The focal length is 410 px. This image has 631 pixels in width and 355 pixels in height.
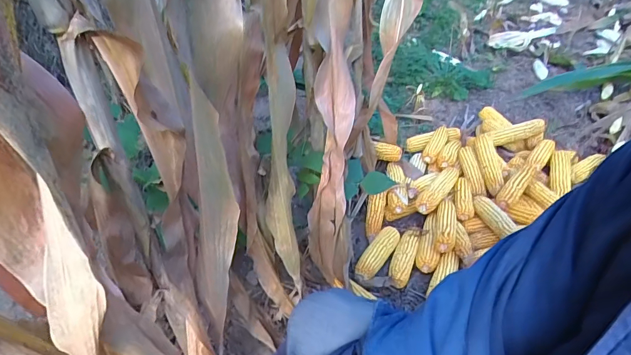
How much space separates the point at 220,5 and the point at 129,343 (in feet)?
1.207

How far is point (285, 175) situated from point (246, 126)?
0.106 meters

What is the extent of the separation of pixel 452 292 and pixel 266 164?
45.7 centimetres

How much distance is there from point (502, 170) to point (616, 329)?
3.899ft

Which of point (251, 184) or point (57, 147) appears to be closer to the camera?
point (57, 147)

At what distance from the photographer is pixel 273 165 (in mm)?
724

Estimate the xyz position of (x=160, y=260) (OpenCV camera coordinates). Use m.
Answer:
(-0.217, 0.117, 0.578)

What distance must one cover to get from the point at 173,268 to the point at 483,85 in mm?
1813

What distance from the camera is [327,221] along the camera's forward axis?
98.4 cm

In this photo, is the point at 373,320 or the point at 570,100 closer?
the point at 373,320

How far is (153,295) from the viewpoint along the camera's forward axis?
60.4cm

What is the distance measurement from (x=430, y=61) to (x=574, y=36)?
0.921 meters

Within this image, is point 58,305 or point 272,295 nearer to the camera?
point 58,305

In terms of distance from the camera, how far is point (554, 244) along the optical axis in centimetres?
30.5

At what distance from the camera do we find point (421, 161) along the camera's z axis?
140.2 centimetres

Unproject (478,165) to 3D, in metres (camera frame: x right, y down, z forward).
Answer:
(0.513, -0.038, 1.297)

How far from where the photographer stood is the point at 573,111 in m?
1.760

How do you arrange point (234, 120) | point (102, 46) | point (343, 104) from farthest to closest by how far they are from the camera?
point (343, 104) > point (234, 120) > point (102, 46)

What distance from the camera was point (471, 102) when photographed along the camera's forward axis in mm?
1832

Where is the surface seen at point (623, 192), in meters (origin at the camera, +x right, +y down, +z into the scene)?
(0.180, 0.009, 0.240)

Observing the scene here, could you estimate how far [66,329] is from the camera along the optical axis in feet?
1.167

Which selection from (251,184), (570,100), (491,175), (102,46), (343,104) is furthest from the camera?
(570,100)

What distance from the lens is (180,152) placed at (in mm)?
499
